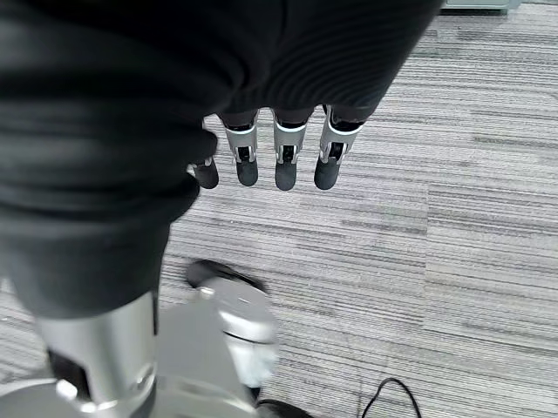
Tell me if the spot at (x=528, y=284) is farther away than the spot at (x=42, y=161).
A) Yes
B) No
A)

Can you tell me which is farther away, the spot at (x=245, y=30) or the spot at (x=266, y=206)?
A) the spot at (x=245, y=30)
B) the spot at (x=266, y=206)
B)

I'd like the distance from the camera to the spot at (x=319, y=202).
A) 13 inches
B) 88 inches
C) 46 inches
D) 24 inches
D)

